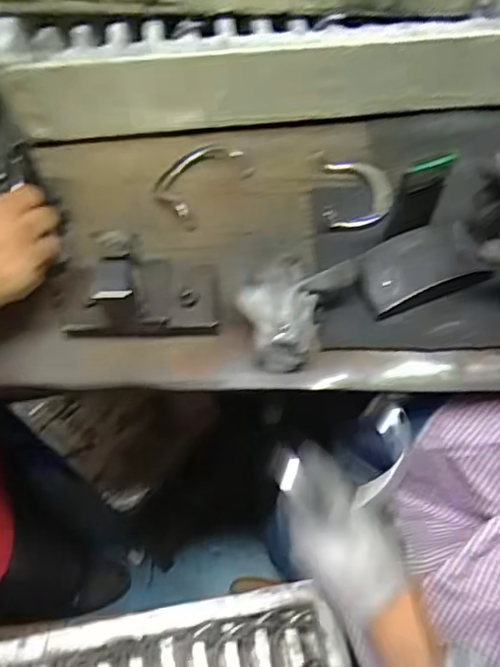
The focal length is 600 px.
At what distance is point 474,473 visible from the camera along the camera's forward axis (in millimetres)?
544

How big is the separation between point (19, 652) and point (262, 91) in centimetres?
62.1

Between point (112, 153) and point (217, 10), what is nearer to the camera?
point (217, 10)

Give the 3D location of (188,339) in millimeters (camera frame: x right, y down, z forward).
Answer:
(-53, 7, 528)

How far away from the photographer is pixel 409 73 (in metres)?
0.61

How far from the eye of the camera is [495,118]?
661 mm

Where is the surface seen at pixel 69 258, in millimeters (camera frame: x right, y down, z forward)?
(-162, -65, 561)

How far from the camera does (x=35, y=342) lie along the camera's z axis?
532 millimetres

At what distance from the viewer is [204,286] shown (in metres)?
0.52

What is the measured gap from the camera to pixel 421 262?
52.9cm

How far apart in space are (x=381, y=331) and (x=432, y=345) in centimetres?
4.6

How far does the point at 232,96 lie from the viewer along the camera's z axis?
0.62 m

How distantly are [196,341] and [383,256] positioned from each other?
17.9 cm

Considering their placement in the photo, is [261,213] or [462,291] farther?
[261,213]

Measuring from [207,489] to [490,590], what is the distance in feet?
2.44

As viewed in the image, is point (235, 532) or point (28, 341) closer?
point (28, 341)

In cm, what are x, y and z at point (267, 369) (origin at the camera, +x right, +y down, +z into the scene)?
(1.5, 3.2, 51.0)

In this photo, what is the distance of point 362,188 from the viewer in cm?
62.4

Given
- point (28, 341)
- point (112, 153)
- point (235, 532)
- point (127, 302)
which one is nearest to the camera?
point (127, 302)

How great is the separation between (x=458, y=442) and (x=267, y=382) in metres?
0.20

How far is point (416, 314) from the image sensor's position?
20.72 inches

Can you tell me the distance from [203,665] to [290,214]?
0.48 metres

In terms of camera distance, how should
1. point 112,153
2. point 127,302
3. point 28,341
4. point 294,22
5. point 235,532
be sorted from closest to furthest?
point 127,302, point 28,341, point 294,22, point 112,153, point 235,532
